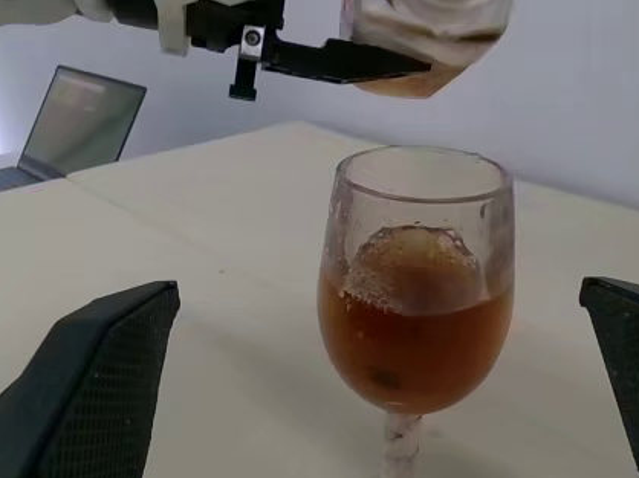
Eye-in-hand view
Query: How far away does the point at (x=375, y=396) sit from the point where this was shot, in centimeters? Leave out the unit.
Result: 20.5
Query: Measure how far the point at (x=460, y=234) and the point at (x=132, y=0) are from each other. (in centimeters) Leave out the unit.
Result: 16.1
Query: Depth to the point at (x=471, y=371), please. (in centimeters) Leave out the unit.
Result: 19.8
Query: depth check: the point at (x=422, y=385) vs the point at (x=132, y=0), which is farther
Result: point at (x=132, y=0)
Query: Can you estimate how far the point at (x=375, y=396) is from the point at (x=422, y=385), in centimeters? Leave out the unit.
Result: 1.9
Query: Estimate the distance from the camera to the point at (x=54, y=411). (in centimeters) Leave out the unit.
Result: 6.3
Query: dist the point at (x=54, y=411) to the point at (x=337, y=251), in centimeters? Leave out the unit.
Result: 14.1
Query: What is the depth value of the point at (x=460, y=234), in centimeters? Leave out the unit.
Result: 18.2
